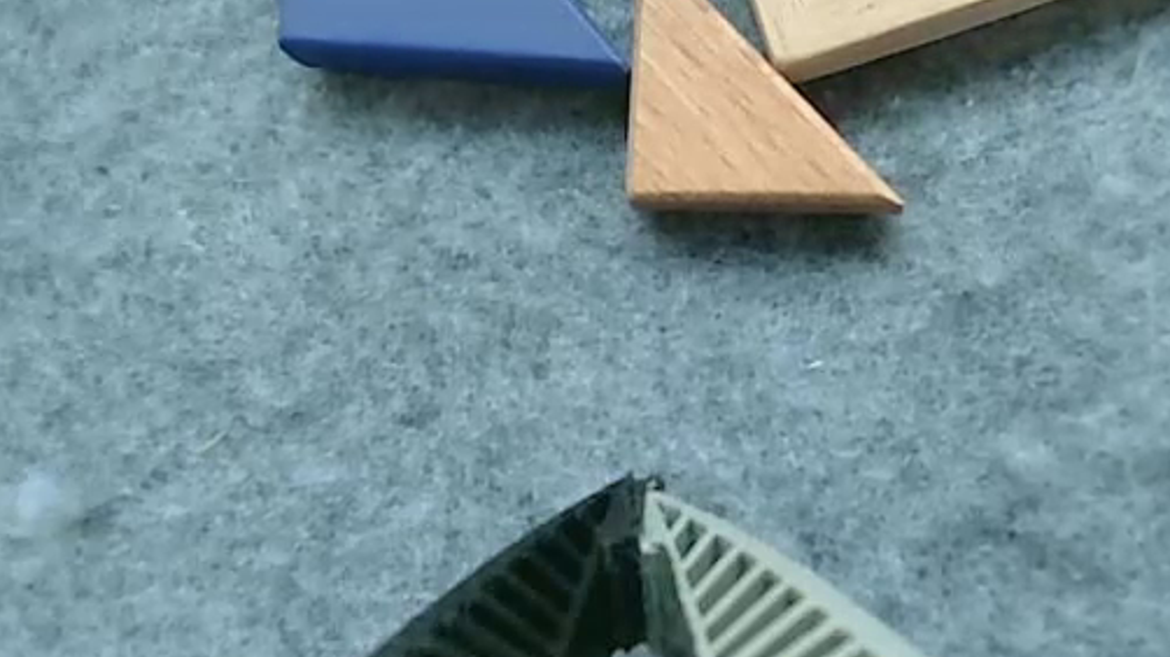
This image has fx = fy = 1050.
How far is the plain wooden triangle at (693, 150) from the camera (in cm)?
12.7
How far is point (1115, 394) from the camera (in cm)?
12.9
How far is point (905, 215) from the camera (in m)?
0.135
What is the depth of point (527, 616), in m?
0.106
